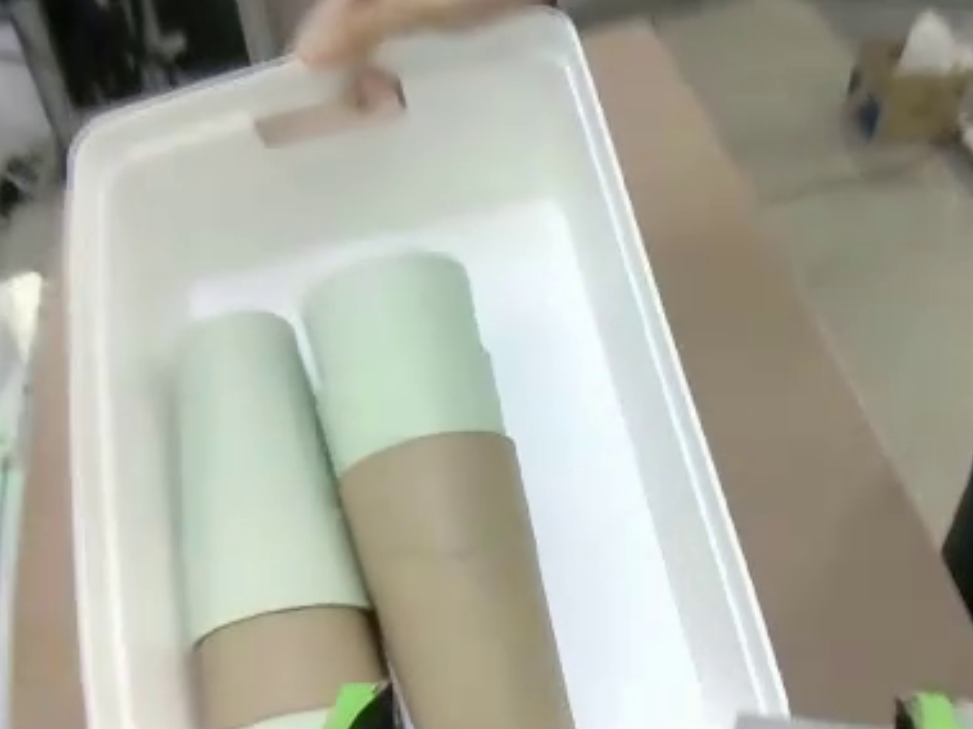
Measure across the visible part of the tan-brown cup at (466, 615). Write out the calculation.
Actual size ≈ 7.0 cm
Opposite edges: (382, 637), (542, 597)
Size in the image = √((542 − 382)² + (637 − 597)²) = 165 px
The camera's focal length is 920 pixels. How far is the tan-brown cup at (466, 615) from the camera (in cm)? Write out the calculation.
Distance from the camera = focal length × actual size / size in the image = 920 × 7.0 / 165 = 39.0 cm
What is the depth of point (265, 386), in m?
0.43
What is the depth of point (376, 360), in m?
0.41
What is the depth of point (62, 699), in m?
0.49
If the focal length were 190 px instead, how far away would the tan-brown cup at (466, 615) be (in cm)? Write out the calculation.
Distance from the camera = focal length × actual size / size in the image = 190 × 7.0 / 165 = 8.1 cm
